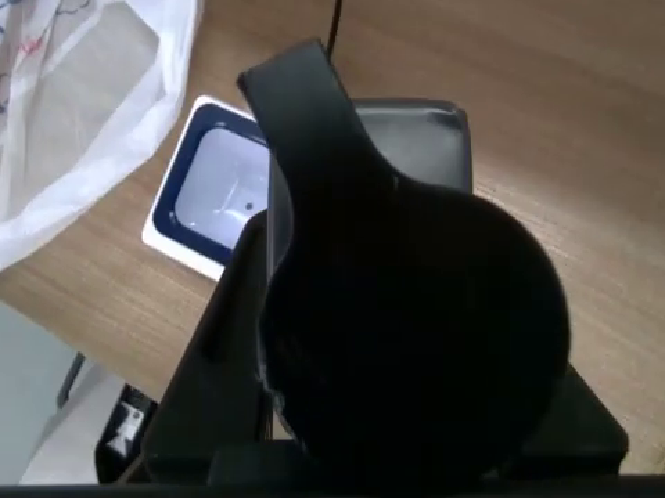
the spot at pixel (114, 162) distance to camera: 284mm
the spot at pixel (43, 122) depth from viewpoint: 352mm
the spot at pixel (171, 75) z-depth: 295mm
